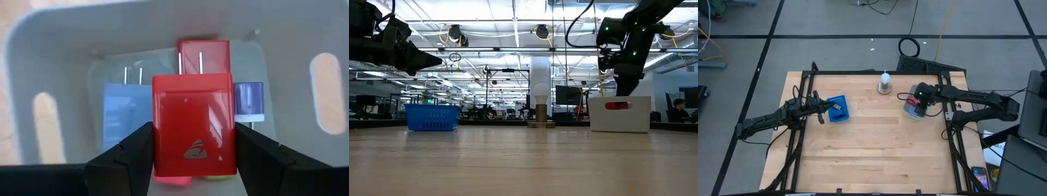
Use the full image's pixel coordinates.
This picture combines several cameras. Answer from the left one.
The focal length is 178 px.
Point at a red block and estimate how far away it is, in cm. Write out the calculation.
Pixel: (194, 125)
Endpoints: (192, 74), (195, 176)
Size in pixels = √((195 - 192)² + (176 - 74)²) = 102 px
Actual size ≈ 5.2 cm
Depth = focal length × actual size / size in pixels = 178 × 5.2 / 102 = 9.1 cm
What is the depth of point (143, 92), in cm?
15.0
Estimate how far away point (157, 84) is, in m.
0.093
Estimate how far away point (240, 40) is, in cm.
17.7
